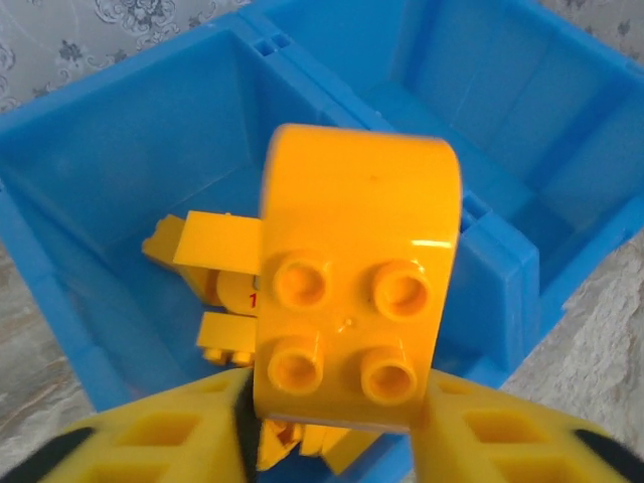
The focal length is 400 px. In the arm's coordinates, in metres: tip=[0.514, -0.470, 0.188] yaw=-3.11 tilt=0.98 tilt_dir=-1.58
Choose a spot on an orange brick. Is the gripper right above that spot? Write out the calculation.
Orange brick: at (357, 252)
Where the gripper would land: (332, 390)
Error right in the picture ≈ 0.001 m
Error up in the picture ≈ 0.014 m
Picture right, in the arm's axes = (cos(yaw), sin(yaw)) = (cos(-3.11), sin(-3.11)) = (-1.000, -0.032)
Picture up, in the arm's axes = (-sin(yaw), cos(yaw)) = (0.032, -1.000)
Move = error right · picture right + error up · picture up = 0.001 · (-1.000, -0.032) + 0.014 · (0.032, -1.000) = (-0.001, -0.014) m
New position = tip + move = (0.514, -0.470) + (-0.001, -0.014) = (0.513, -0.484) m
Distance to move = √((-0.001)² + (-0.014)²) = 0.014 m
Lined up (within 0.02 m)? 0.014 < 0.02, so yes
